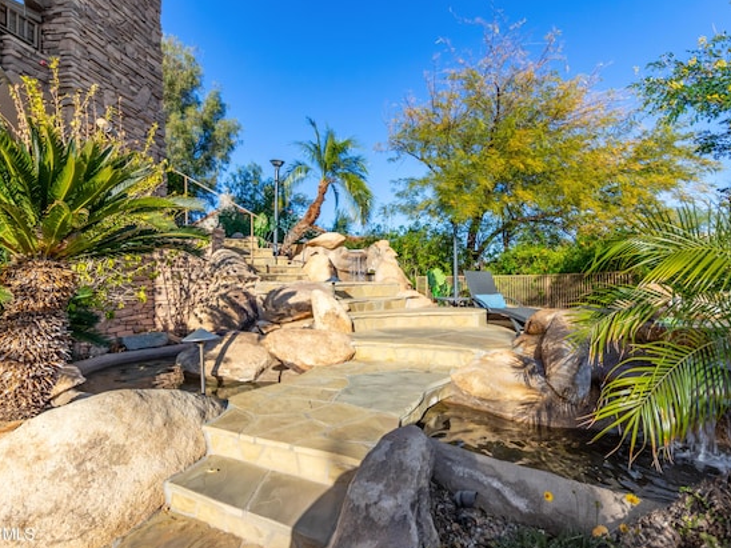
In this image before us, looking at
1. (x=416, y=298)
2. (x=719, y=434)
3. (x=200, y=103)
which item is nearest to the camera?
(x=719, y=434)

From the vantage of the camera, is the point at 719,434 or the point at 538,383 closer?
the point at 719,434

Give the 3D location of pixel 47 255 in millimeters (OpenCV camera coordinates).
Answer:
(-2583, -152, 2946)

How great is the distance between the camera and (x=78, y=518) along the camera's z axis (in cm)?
207

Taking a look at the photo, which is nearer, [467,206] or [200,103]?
[467,206]

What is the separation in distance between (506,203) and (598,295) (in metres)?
9.89

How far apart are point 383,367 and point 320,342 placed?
963mm

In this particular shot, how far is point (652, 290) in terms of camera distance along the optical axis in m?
2.20

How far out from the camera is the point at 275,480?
2.37m

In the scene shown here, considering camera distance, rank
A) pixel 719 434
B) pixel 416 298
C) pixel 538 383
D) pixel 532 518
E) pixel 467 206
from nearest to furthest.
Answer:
1. pixel 532 518
2. pixel 719 434
3. pixel 538 383
4. pixel 416 298
5. pixel 467 206

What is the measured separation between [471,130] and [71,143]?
38.4 feet

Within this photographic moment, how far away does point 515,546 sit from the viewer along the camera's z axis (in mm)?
1660

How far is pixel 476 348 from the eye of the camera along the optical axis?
4337 mm

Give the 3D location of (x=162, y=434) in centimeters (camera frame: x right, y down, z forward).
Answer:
(-144, 113, 256)

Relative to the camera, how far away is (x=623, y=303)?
217 cm

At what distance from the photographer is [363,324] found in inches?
231

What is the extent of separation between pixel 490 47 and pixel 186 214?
36.6 ft

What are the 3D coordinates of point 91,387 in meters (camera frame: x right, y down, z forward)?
(-3.41, 1.41, 4.50)

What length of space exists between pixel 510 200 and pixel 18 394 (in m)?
12.0

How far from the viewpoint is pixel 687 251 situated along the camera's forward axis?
6.13 ft

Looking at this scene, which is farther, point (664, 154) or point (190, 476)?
point (664, 154)

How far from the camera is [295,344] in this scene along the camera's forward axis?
16.2ft

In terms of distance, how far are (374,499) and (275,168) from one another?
470 inches
